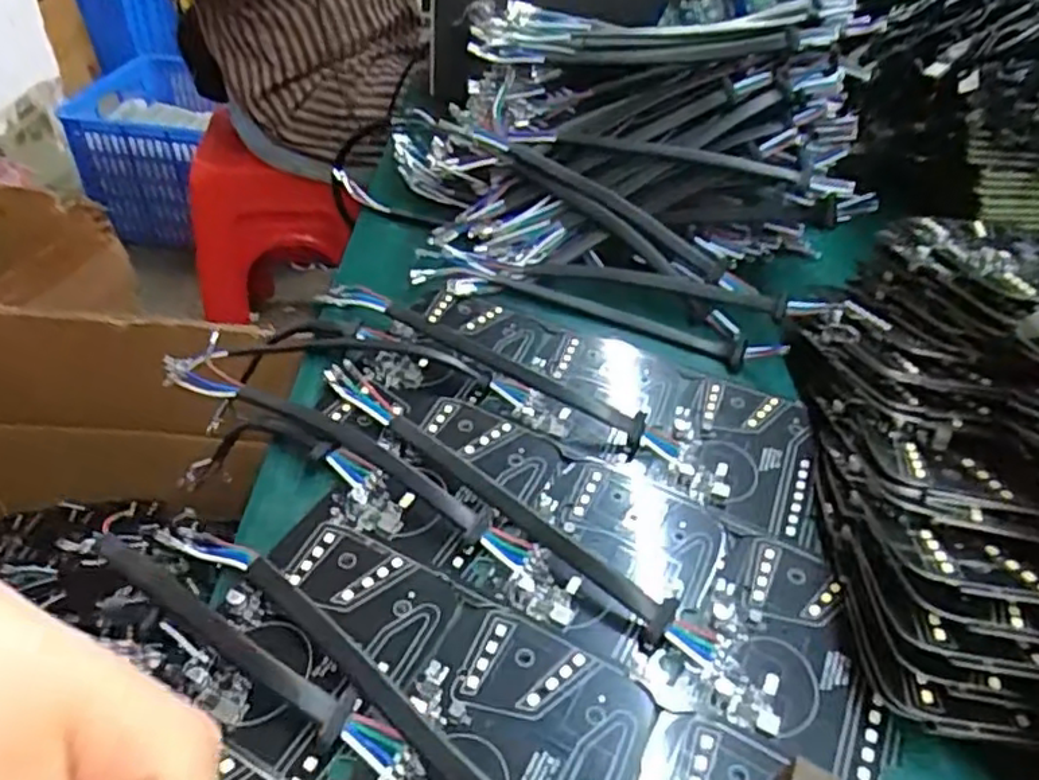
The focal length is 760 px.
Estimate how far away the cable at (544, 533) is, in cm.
32.7
